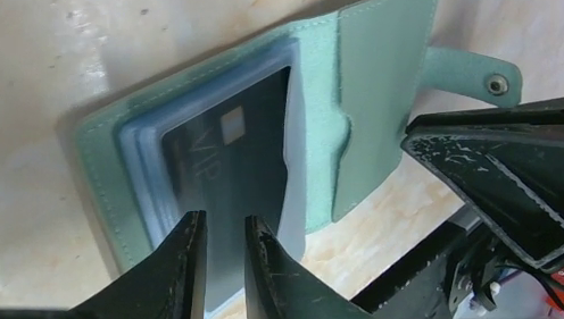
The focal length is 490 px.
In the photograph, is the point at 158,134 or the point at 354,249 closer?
the point at 158,134

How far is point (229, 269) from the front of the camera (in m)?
0.18

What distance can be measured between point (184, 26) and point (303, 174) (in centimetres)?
8.3

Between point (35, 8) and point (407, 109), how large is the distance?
177 mm

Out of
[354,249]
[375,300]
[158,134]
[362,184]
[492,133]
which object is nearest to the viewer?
[158,134]

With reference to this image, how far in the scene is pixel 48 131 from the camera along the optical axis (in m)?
0.12

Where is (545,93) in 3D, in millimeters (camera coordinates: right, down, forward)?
(196, -50, 394)

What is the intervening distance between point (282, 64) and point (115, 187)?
67 millimetres

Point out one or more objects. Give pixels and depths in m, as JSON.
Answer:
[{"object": "dark credit card", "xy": [232, 149], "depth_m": 0.160}]

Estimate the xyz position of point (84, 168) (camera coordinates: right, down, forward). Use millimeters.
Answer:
(-57, 3, 136)

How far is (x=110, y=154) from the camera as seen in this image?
0.14m

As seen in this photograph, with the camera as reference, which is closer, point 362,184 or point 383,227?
point 362,184

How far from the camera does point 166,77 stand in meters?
0.14

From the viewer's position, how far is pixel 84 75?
126 mm

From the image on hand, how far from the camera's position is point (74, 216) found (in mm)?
142

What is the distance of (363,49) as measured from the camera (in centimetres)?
19.5

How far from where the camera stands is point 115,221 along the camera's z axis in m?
0.15

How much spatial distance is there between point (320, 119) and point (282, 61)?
40mm
